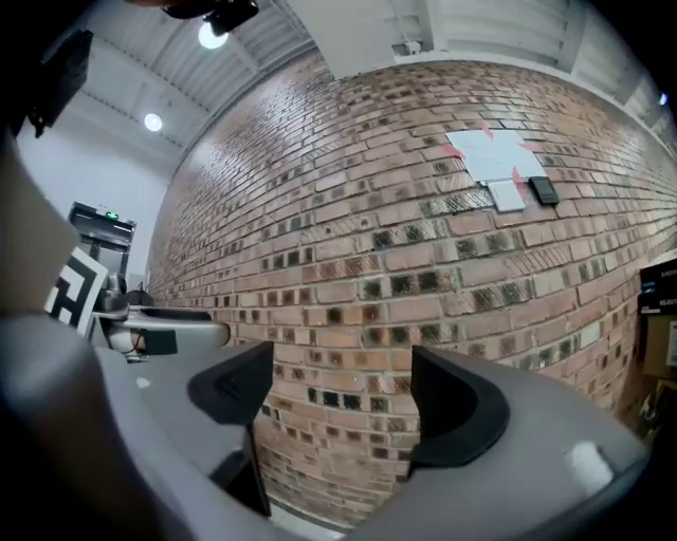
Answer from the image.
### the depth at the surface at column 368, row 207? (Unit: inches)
16.9 in

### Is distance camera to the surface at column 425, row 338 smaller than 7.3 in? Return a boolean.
false

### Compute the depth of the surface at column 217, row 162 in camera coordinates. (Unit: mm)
1081 mm

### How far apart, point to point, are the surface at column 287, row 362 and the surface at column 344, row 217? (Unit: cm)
48.0 cm

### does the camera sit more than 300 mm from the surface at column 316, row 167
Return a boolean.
true

